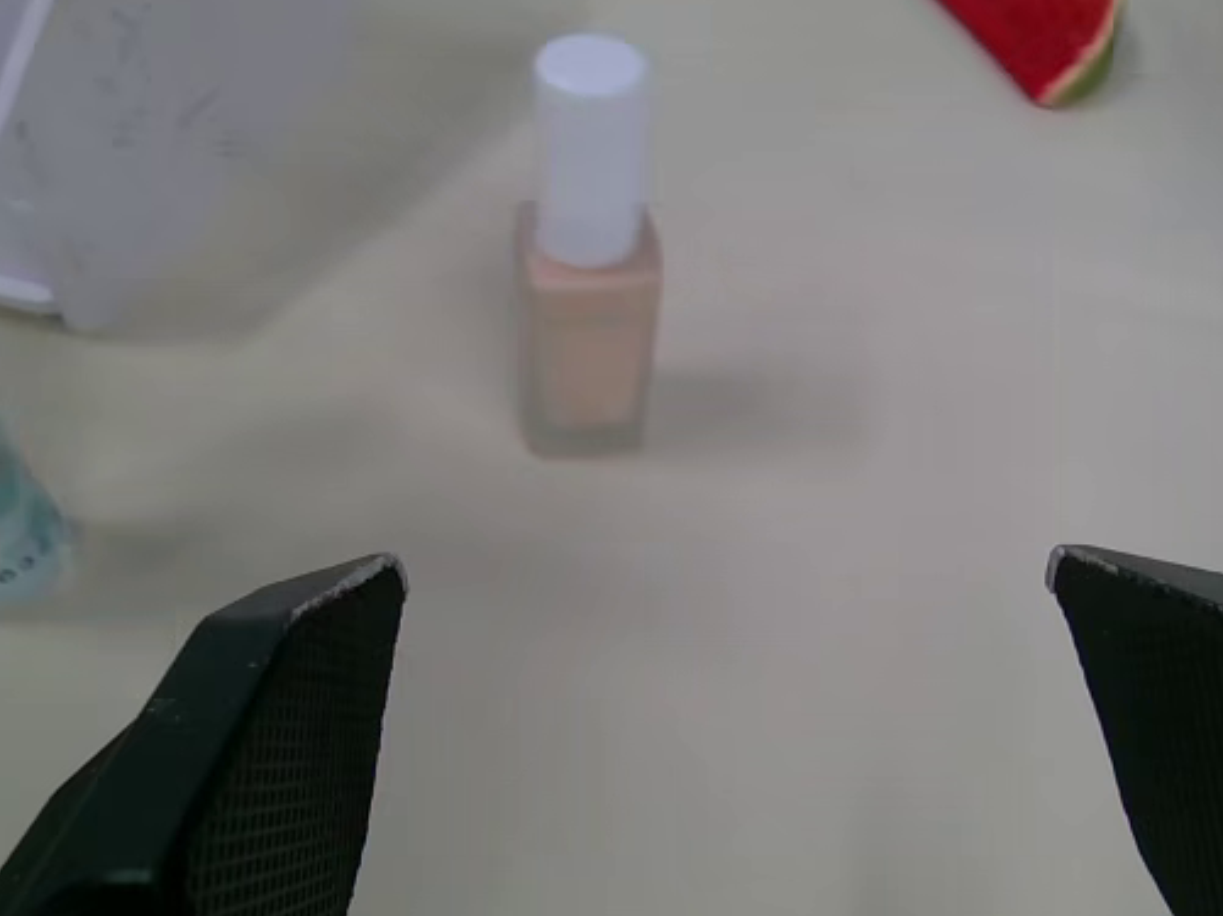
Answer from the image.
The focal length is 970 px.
Operator: how wide is the beige bottle, more than 2 cm? Reply YES or NO.
Robot: YES
